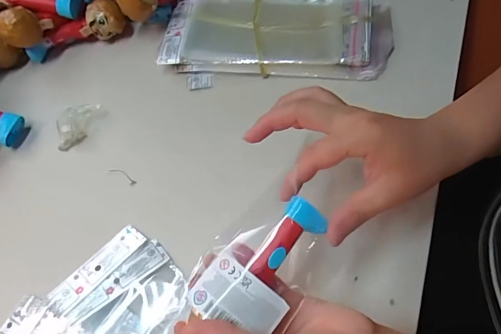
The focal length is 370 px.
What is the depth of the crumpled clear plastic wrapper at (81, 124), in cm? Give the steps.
Edges: (100, 104), (60, 151)
Physical span: about 7.0 cm
Apparent span = sqrt((100 - 60)^2 + (151 - 104)^2) = 62 px
Depth = focal length * physical span / apparent span = 370 * 7.0 / 62 = 41.8 cm
